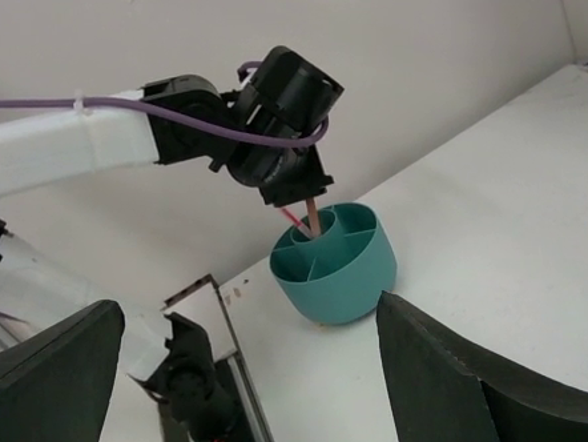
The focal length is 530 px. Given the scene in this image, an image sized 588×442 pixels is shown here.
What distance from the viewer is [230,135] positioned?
430 millimetres

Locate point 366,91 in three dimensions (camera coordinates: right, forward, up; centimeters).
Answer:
(11.5, 85.4, 20.7)

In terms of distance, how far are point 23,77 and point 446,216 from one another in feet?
2.001

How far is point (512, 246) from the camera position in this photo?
63.4cm

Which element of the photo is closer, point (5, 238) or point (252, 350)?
point (5, 238)

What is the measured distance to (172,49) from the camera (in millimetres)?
745

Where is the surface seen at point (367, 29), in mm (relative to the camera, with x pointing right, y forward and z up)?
(112, 818, 291)

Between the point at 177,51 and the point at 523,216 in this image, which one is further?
the point at 177,51

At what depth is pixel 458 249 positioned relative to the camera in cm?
67.5

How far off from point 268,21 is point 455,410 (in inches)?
29.76

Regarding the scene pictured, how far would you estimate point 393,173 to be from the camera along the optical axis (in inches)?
36.40

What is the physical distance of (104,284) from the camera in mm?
847

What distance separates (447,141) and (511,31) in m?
0.201

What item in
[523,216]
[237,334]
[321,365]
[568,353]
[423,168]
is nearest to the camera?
[568,353]

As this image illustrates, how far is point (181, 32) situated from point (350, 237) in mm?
378

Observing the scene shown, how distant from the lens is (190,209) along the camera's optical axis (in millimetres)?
842

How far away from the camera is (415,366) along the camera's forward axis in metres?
0.111

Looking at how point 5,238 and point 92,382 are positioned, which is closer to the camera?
point 92,382

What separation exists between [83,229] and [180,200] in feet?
0.515

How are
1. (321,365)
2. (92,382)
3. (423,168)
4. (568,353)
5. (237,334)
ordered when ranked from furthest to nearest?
(423,168) > (237,334) > (321,365) > (568,353) > (92,382)

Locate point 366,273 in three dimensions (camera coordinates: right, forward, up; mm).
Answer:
(82, 605, -60)

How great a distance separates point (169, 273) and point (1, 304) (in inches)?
17.77

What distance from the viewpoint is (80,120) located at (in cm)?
40.5
